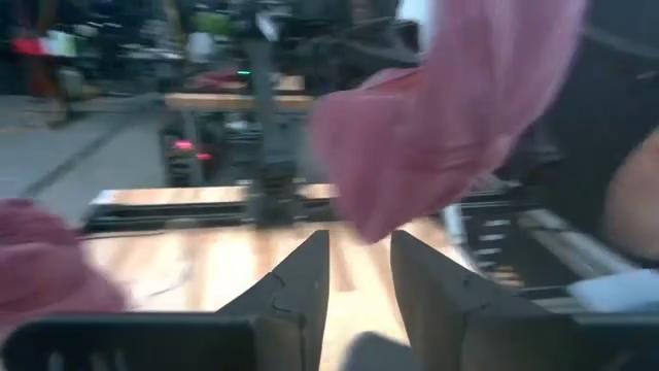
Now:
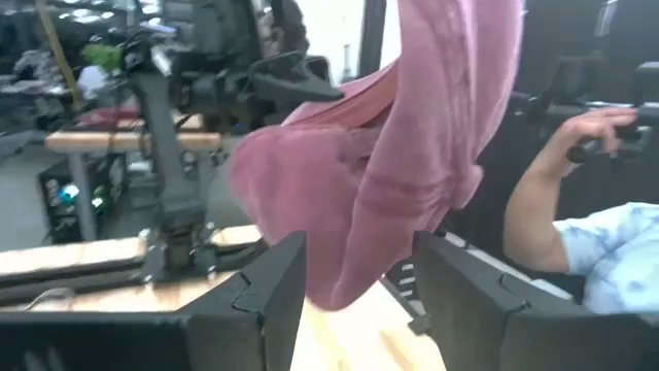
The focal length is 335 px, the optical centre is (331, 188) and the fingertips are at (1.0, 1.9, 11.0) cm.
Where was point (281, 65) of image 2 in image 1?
[370, 31]
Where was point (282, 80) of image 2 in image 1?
[367, 47]
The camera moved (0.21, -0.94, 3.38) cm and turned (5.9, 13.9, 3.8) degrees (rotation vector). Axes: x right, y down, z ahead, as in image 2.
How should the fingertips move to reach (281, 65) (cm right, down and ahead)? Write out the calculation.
Match in image 1: (370, 31)
Lens distortion: small
With the camera's turn undone = (370, 31) rotated by (-5.9, -13.9, -3.8) degrees = (279, 71)
Parallax in y = 71 - 65 = 6 px, too small to triangulate
Estimated depth ≈ 28.7 cm
Right of the camera = (x - centre x) × depth / focal length = (281 - 331) × 28.7 / 335 = -4.3 cm
Down from the camera = (y - centre y) × depth / focal length = (65 - 188) × 28.7 / 335 = -10.5 cm
Offset = (right, down, depth) - fingertips = (-4.3, -10.5, 28.7) - (1.0, 1.9, 11.0) = (-5.3, -12.4, 17.7) cm
Would the fingertips close on that exact spot? no
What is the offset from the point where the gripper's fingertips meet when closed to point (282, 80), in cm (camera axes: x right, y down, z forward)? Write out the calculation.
Match in image 1: (367, 47)
Lens distortion: small
With the camera's turn undone = (367, 47) rotated by (-5.9, -13.9, -3.8) degrees = (277, 86)
Parallax in y = 86 - 80 = 6 px, too small to triangulate
Estimated depth ≈ 29.0 cm
Right of the camera = (x - centre x) × depth / focal length = (282 - 331) × 29.0 / 335 = -4.2 cm
Down from the camera = (y - centre y) × depth / focal length = (80 - 188) × 29.0 / 335 = -9.3 cm
Offset = (right, down, depth) - fingertips = (-4.2, -9.3, 29.0) - (1.0, 1.9, 11.0) = (-5.2, -11.2, 18.0) cm
Would the fingertips close on that exact spot? no
